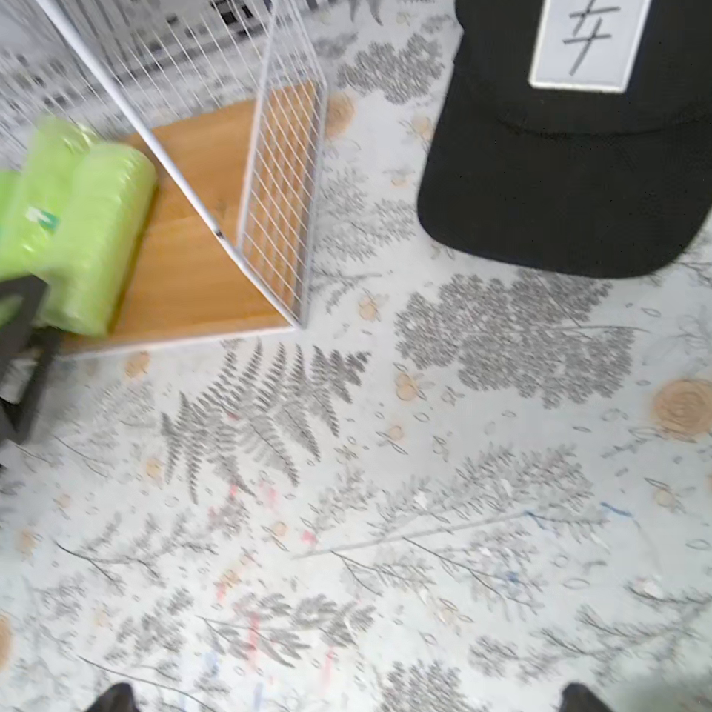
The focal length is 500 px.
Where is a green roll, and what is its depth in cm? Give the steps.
Position in the image: (84, 264)
Opposite edges: (59, 327), (131, 146)
Span in the image = √((131 − 59)² + (327 − 146)²) = 195 px
Actual span ≈ 14.0 cm
Depth = focal length × actual span / span in the image = 500 × 14.0 / 195 = 35.9 cm
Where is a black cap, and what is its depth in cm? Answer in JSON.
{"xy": [568, 181], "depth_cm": 27.3}
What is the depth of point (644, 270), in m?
0.262
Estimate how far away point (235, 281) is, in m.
0.352
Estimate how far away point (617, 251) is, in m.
0.263
